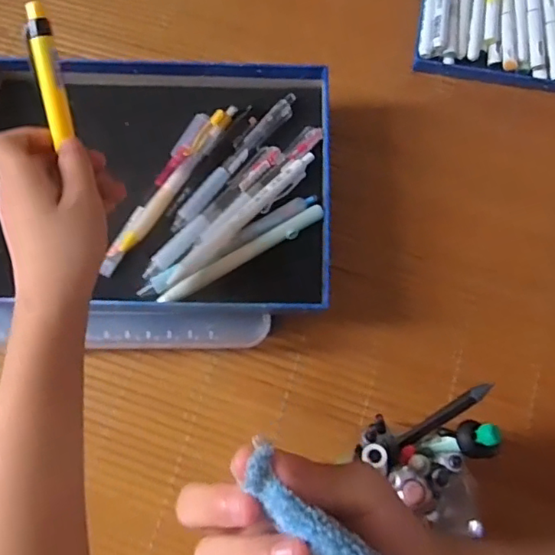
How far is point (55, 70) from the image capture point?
282 millimetres

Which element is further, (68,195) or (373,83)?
(373,83)

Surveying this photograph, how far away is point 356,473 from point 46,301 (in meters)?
0.154

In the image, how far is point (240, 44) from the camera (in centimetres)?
48.0

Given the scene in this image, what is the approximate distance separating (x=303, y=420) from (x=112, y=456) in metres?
0.142

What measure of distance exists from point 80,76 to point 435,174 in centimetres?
30.7

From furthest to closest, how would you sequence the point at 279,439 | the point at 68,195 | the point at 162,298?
the point at 279,439
the point at 162,298
the point at 68,195

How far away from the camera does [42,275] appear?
25.1 centimetres

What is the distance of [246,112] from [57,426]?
25.6 cm

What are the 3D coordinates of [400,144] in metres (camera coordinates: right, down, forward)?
(0.111, -0.121, 0.458)

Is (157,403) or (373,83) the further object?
(373,83)

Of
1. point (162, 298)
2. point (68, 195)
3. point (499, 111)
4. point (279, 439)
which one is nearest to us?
point (68, 195)

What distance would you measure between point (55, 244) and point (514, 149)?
1.253 feet

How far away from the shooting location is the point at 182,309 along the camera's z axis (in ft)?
1.200

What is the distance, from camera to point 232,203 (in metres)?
0.379

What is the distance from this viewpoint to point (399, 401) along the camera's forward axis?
417 mm

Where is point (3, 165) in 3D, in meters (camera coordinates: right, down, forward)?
(-0.137, -0.057, 0.262)

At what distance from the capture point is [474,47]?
449 mm

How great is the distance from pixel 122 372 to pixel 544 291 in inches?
13.52

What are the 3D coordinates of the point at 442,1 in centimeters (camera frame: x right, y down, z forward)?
(15.0, -25.2, 44.4)

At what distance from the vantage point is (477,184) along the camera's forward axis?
45.0 cm

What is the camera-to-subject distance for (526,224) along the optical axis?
0.440m

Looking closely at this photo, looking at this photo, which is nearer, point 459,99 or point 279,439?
point 279,439
